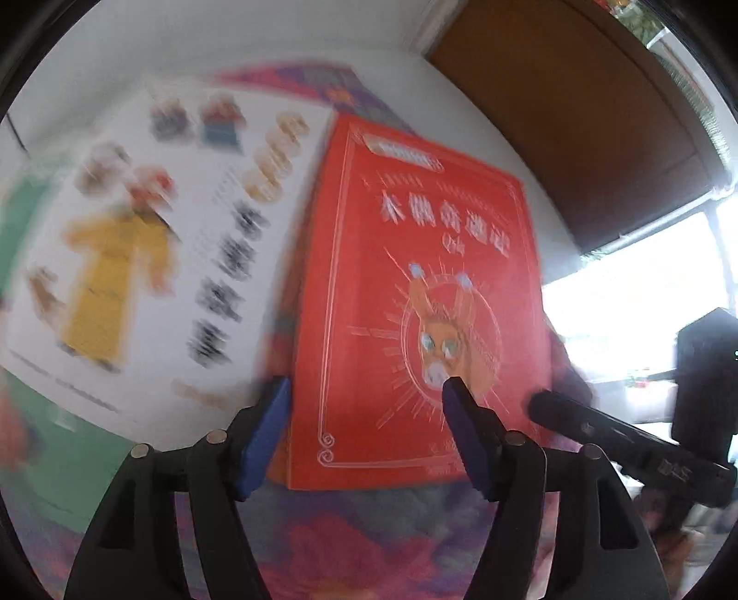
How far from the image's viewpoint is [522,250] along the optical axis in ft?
0.61

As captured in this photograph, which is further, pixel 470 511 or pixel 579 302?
pixel 579 302

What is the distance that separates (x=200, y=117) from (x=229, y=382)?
160mm

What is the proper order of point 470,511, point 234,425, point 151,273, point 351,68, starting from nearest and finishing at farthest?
point 234,425 → point 151,273 → point 470,511 → point 351,68

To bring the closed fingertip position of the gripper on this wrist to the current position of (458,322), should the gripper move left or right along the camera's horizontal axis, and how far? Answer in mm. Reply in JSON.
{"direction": "right", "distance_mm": 50}

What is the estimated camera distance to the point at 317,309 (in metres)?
0.12

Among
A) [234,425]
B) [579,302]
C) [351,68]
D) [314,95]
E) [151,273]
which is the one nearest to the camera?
[234,425]

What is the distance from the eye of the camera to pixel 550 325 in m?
0.18

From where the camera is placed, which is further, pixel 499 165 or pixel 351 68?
pixel 499 165

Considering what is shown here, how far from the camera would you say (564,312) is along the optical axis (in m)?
0.22

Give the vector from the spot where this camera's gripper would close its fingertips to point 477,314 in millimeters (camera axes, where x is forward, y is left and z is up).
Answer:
(24, -64, 31)

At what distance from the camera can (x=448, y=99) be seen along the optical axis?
0.832 feet

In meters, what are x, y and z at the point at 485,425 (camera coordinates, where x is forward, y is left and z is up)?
(0.081, -0.039, -0.038)

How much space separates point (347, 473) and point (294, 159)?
0.17 m

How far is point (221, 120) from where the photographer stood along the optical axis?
132 mm

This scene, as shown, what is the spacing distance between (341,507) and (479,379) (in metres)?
0.10

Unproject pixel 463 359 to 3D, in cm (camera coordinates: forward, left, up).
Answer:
(14.4, -5.2, -2.8)

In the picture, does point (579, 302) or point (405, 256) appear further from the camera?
point (579, 302)

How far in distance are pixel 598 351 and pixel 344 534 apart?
31.0 cm

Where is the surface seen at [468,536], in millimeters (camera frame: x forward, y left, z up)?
(123, -62, -139)

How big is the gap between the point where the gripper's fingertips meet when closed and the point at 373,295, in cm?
4.1

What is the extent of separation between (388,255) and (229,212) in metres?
0.08

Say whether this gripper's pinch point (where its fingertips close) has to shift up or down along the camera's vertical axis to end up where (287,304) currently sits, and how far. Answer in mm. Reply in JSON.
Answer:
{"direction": "up", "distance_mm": 36}

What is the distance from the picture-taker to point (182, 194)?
115 millimetres

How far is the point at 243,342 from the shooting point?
0.378ft

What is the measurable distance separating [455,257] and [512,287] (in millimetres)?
49

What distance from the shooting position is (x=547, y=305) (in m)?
0.21
